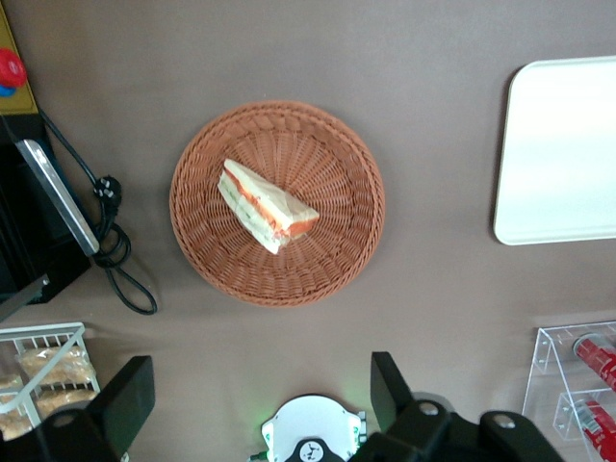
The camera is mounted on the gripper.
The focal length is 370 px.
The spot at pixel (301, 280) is 0.027 m above the table.
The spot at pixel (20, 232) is 0.117 m above the table.
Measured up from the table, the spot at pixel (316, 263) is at 0.017 m.
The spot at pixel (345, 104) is 0.000 m above the table.
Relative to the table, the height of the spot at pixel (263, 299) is 0.053 m.
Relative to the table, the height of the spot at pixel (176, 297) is 0.000 m.
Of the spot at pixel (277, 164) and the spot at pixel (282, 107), the spot at pixel (282, 107) is higher.
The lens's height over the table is 0.544 m.
